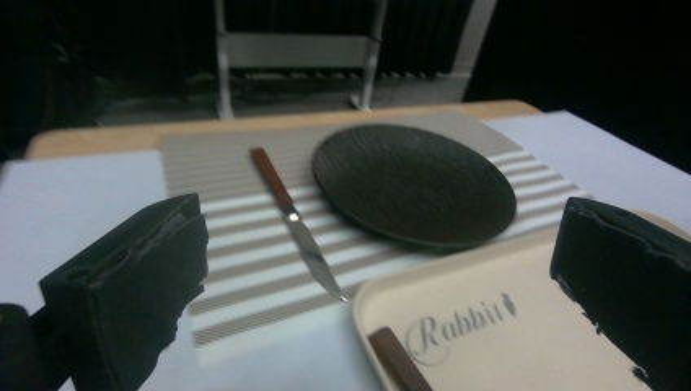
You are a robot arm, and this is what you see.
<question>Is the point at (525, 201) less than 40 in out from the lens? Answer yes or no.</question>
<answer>Yes.</answer>
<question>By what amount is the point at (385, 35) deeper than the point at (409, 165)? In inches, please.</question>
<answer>74.4</answer>
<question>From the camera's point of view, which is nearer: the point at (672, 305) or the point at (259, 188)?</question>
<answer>point at (672, 305)</answer>
